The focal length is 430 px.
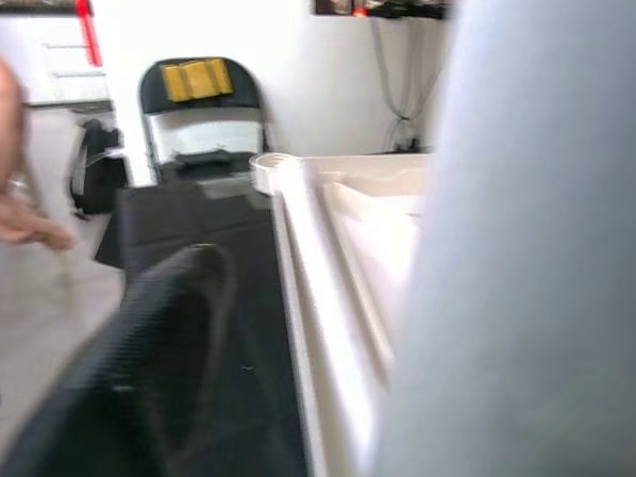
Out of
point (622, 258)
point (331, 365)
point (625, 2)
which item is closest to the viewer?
point (622, 258)

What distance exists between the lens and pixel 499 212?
0.061 m

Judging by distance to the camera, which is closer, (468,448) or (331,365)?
(468,448)

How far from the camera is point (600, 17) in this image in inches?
3.14

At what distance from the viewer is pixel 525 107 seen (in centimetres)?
6.0

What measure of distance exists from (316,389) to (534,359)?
160mm

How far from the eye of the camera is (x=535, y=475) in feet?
0.188

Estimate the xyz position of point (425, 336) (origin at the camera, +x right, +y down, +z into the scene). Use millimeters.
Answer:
(17, 15, 66)

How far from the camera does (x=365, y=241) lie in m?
0.363

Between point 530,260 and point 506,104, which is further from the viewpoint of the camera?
point 506,104

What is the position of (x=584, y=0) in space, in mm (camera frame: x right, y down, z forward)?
(51, -45, 81)

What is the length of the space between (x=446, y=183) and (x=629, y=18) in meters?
0.050

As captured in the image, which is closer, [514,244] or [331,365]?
[514,244]

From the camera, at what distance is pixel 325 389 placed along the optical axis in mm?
206

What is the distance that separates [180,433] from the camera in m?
0.068

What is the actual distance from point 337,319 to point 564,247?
200 mm

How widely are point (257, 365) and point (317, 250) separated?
0.289 ft

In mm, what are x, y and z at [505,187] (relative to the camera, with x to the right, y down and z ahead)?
(27, -7, 61)

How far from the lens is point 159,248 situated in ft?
1.268

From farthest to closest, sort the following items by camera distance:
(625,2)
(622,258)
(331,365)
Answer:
(331,365)
(625,2)
(622,258)

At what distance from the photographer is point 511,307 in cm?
5.9
